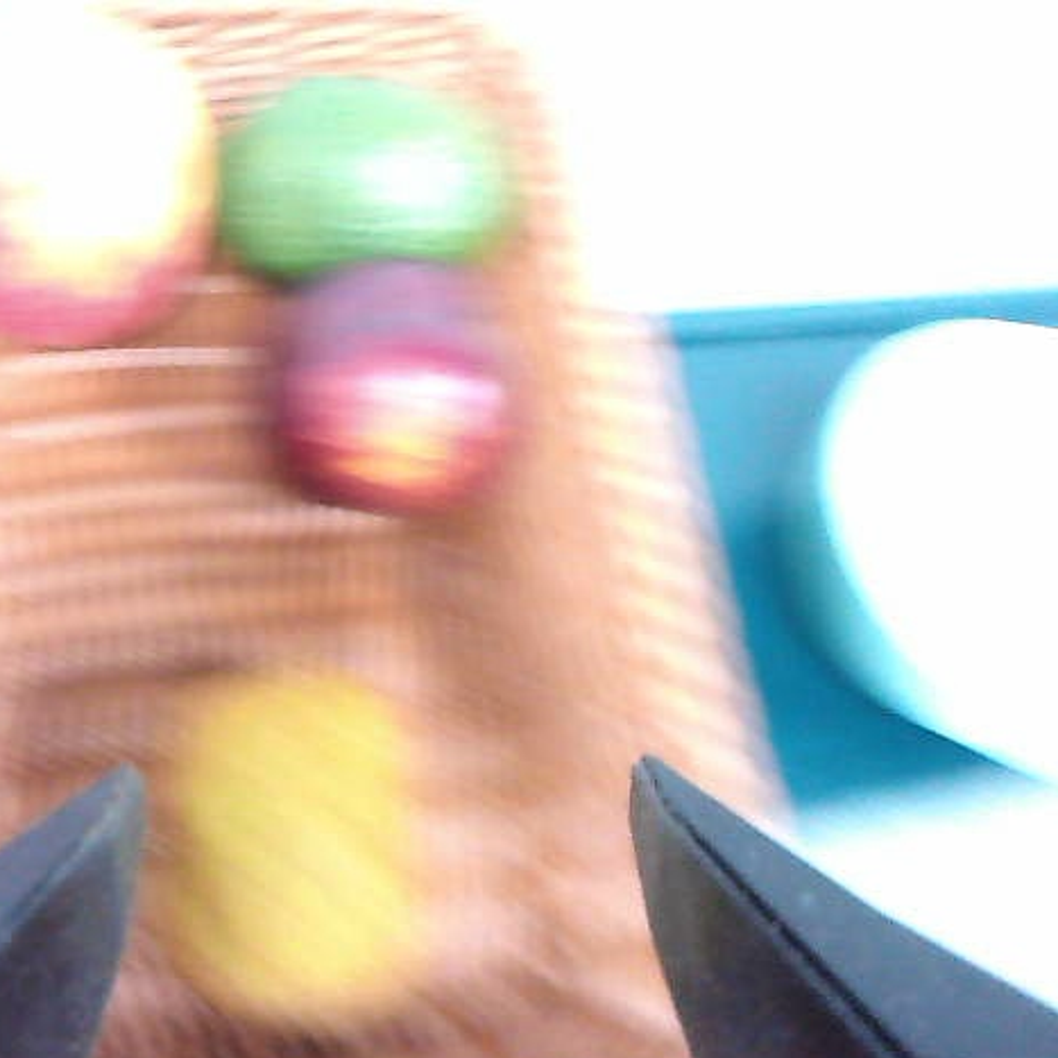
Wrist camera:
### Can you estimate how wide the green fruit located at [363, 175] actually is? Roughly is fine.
0.05 metres or so.

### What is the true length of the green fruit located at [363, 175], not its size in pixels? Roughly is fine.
Around 0.07 metres, longest side.

